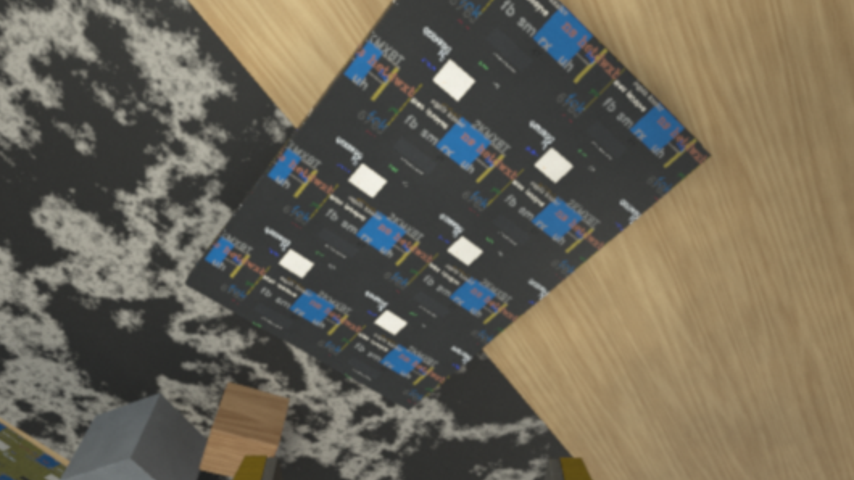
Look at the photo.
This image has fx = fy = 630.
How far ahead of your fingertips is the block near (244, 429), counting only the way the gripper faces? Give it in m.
0.185 metres
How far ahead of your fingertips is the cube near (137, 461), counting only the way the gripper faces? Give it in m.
0.169 metres
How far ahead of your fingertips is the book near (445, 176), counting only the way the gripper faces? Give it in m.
0.207 metres
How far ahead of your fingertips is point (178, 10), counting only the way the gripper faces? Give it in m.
0.220 metres
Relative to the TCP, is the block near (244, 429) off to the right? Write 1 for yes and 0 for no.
0
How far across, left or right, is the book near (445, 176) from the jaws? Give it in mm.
12 millimetres right
